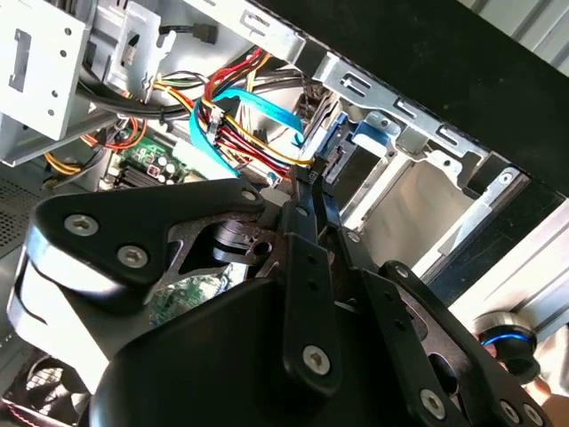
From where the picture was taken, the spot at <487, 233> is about 16.1 cm away.
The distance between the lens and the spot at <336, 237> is 12.5 cm.
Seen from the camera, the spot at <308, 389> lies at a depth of 5.9 cm.
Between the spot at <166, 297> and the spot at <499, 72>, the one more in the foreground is the spot at <499, 72>.
